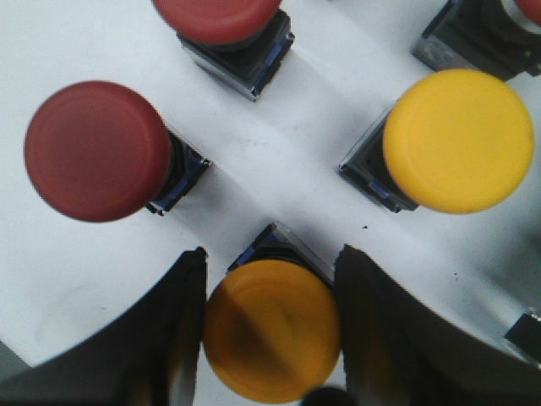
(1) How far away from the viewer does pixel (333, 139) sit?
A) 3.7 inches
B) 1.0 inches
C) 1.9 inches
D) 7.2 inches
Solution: D)
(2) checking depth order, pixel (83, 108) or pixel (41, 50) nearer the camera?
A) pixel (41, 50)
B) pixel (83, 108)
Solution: B)
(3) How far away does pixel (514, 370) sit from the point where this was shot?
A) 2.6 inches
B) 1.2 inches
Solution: A)
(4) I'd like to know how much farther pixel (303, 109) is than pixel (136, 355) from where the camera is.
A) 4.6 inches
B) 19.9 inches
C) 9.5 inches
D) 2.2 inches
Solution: A)
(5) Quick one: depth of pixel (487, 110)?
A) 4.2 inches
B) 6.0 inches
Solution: A)
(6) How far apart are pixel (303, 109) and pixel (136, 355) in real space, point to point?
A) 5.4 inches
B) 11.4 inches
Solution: A)
